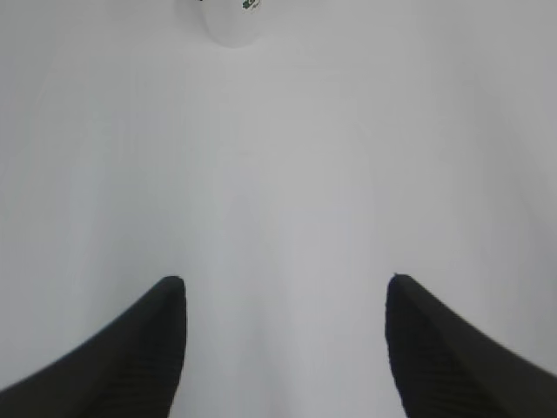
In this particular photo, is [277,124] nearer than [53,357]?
No

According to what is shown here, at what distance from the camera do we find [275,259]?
1.162 ft

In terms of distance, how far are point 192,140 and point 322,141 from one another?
12.3 centimetres

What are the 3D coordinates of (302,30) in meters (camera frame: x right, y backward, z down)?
(0.026, -0.468, -0.179)

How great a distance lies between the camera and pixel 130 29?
1.530 feet

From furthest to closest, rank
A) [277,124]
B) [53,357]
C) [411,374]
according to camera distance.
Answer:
[277,124]
[53,357]
[411,374]

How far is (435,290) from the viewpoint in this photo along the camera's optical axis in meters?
0.344

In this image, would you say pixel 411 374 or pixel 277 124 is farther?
pixel 277 124

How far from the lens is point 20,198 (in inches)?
14.82

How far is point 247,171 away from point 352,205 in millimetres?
99

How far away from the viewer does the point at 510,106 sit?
424 mm

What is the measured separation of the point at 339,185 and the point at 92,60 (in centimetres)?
28.6

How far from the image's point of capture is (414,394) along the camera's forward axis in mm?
98

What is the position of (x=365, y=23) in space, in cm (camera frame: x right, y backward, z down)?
(9.6, -47.2, -18.7)

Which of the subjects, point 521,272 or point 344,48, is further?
point 344,48

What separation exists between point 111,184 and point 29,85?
0.488ft

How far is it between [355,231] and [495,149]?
0.524 ft

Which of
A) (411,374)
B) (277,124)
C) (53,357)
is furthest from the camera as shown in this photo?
(277,124)

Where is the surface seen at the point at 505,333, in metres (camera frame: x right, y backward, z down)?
(0.173, -0.330, 0.106)

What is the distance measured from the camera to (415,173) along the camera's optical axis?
391 mm

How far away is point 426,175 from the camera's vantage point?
0.390 metres

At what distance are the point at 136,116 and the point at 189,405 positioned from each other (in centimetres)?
26.2

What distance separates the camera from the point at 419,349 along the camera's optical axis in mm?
97
